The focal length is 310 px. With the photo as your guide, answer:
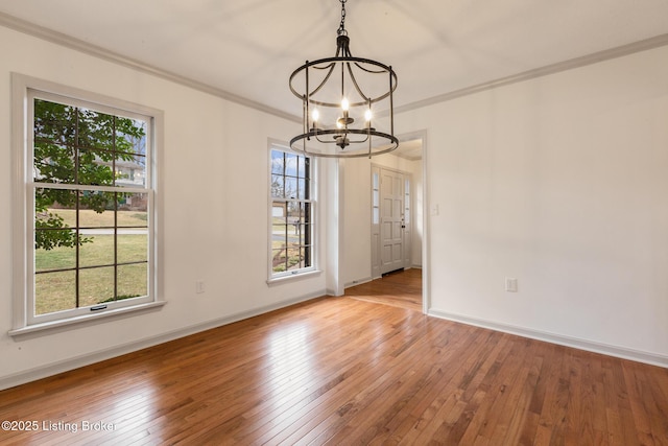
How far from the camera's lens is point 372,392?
7.07 feet

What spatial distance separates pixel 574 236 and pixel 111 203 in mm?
4165

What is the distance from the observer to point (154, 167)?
2961 mm

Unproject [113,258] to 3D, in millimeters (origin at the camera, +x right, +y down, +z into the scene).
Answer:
(-1945, 313, 2756)

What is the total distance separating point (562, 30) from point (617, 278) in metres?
2.07

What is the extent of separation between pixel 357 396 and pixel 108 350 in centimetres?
215

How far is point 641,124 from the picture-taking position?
8.45ft

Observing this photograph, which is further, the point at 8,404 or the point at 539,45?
the point at 539,45

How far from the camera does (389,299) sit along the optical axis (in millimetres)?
4570

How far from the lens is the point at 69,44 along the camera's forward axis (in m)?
2.46

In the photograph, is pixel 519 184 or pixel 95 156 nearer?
pixel 95 156

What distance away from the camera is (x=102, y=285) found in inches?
107

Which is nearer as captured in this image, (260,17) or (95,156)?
(260,17)

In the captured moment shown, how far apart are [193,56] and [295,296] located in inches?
118

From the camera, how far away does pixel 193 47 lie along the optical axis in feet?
8.68

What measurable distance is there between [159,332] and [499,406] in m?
2.90

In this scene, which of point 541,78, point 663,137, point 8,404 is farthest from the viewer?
point 541,78

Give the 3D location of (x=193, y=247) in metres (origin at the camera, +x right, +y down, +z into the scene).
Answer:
(-1.45, 0.25, 3.23)

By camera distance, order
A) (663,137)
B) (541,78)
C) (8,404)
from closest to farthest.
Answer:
(8,404) → (663,137) → (541,78)

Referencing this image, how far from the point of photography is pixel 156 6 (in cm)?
215

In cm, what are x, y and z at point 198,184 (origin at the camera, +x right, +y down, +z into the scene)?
(-141, -40, 326)

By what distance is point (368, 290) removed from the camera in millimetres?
5086

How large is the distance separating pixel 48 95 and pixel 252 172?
185 cm
